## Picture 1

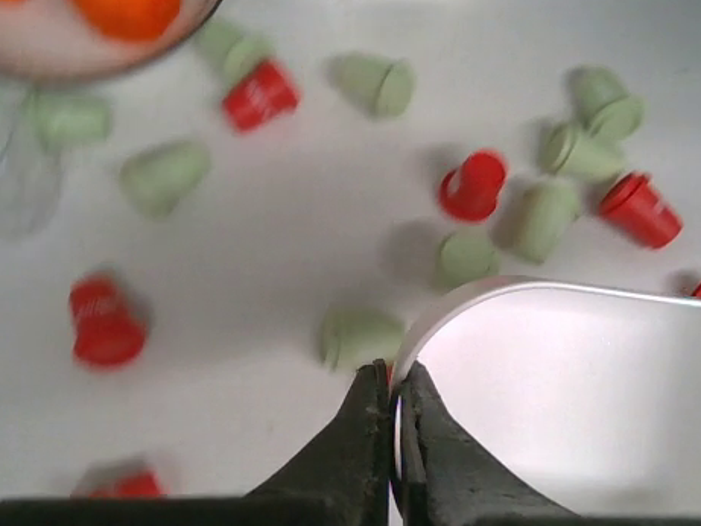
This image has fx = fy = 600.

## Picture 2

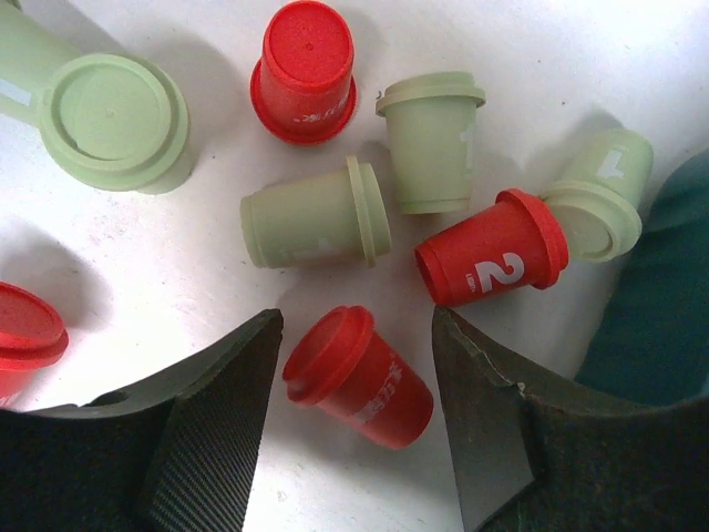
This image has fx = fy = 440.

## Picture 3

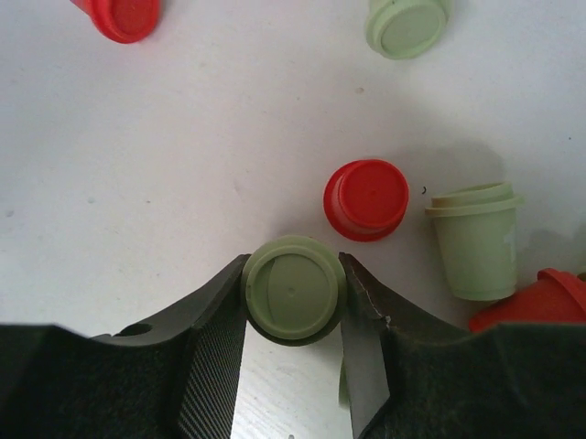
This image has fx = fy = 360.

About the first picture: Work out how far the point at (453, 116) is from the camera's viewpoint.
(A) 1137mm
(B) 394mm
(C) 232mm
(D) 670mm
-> B
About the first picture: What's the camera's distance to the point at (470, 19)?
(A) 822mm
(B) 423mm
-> B
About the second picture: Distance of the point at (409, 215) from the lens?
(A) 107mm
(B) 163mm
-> B
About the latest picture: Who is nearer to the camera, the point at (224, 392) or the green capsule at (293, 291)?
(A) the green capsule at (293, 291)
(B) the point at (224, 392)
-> B
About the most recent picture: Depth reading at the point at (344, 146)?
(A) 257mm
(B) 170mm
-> B
